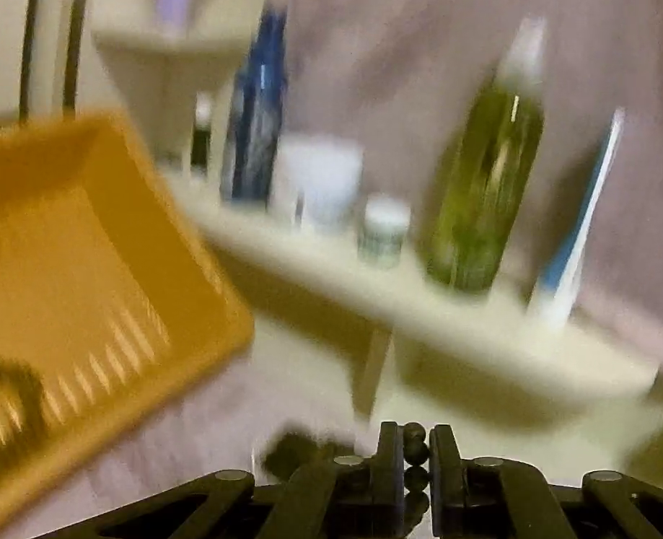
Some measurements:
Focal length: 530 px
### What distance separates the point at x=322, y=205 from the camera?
approximately 0.367 meters

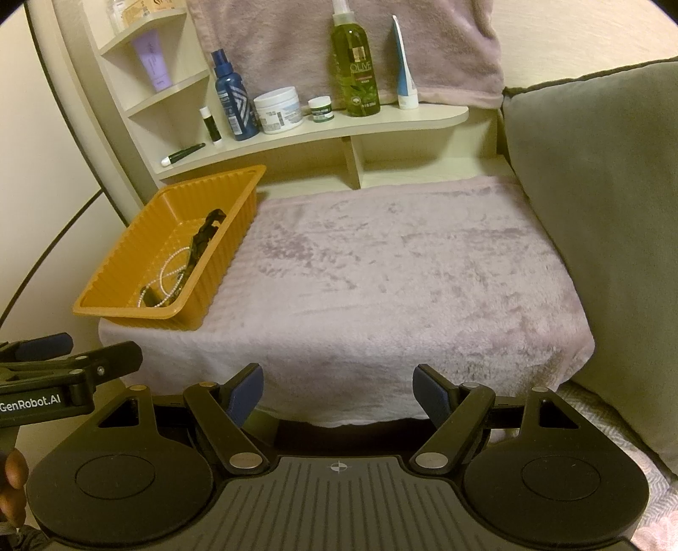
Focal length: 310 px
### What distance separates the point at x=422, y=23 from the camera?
approximately 0.296 meters

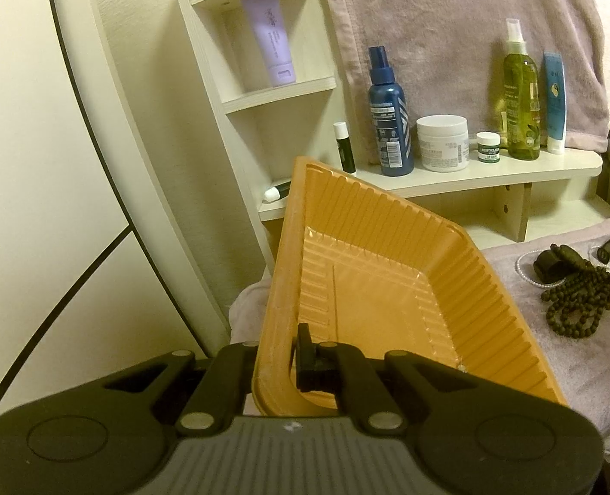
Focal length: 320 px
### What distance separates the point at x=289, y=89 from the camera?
approximately 0.280 meters

